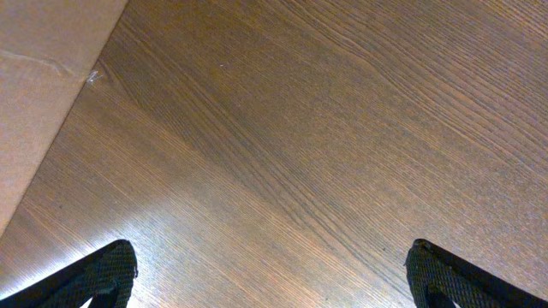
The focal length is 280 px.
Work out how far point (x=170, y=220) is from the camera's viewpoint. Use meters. 0.321
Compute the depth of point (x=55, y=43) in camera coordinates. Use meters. 0.327
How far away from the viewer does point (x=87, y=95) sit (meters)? 0.326
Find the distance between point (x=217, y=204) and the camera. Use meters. 0.309
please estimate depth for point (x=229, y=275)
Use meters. 0.314
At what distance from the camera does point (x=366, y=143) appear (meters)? 0.278
